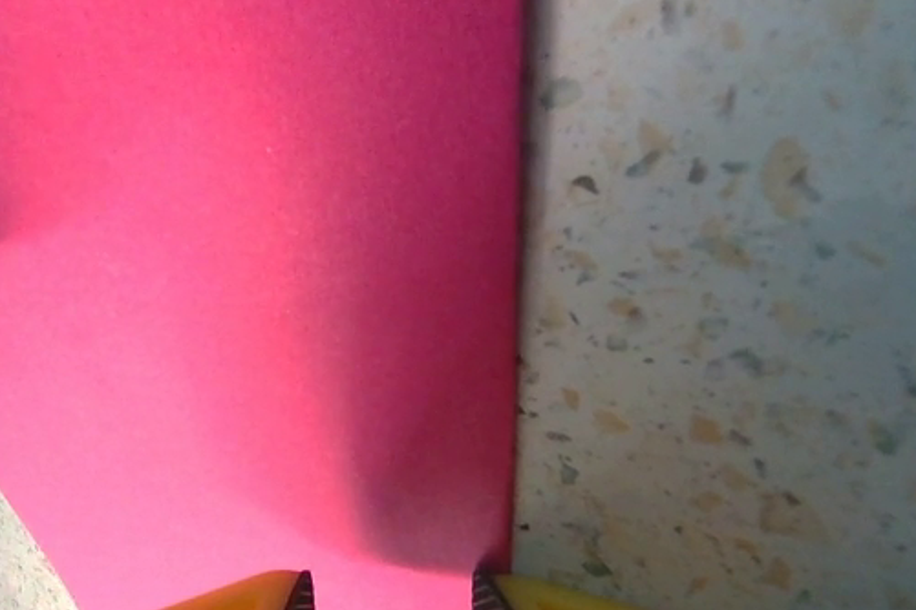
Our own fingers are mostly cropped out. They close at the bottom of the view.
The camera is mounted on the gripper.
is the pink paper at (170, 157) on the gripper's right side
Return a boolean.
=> false
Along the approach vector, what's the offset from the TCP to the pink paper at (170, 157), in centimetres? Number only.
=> 2.2
